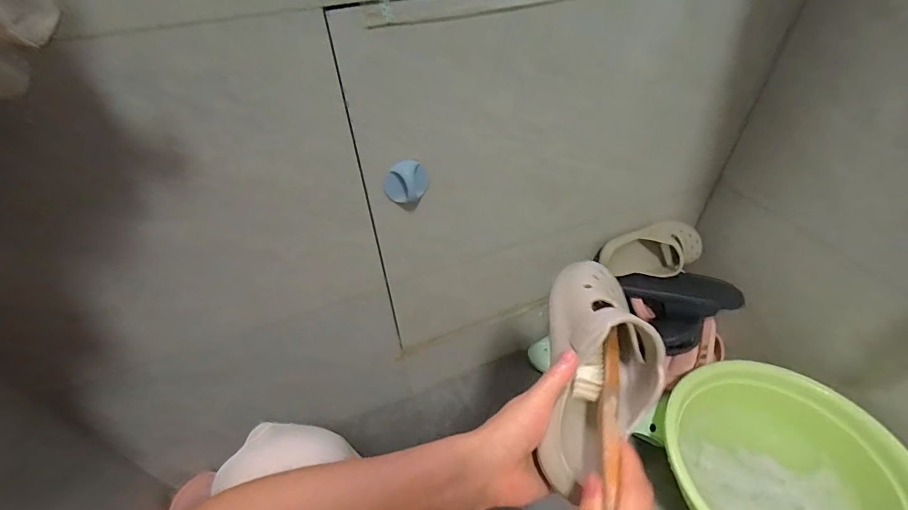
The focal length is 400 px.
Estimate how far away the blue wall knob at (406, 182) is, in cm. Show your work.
Opposite edges: (383, 182), (428, 182)
Physical span ~ 5.9 cm
Span in pixels = 428 - 383 = 45 px
Distance from the camera = focal length * physical span / span in pixels = 400 * 5.9 / 45 = 52.4 cm
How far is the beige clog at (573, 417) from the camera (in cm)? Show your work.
Opposite edges: (591, 260), (573, 498)
Physical span ~ 22.7 cm
Span in pixels = sqrt((591 - 573)**2 + (498 - 260)**2) = 239 px
Distance from the camera = focal length * physical span / span in pixels = 400 * 22.7 / 239 = 38.0 cm
